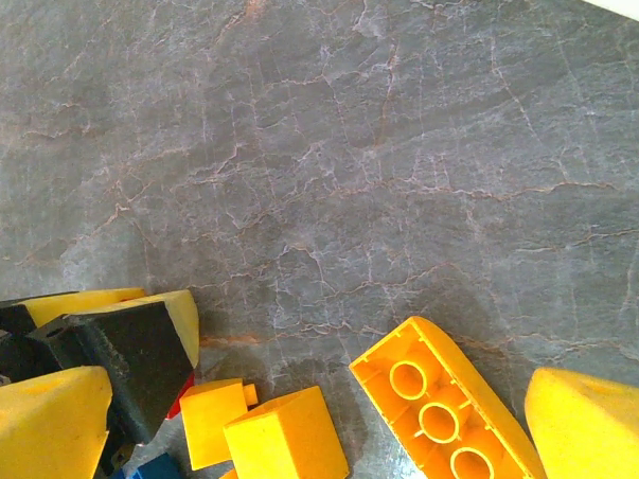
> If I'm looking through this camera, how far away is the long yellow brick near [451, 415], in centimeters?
about 13.3 centimeters
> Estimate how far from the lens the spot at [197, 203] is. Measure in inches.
about 8.9 inches
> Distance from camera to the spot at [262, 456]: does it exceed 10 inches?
no
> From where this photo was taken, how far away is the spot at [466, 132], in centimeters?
about 15.1 centimeters
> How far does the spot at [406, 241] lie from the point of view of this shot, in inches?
about 6.4 inches
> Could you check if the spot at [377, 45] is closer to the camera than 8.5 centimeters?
no
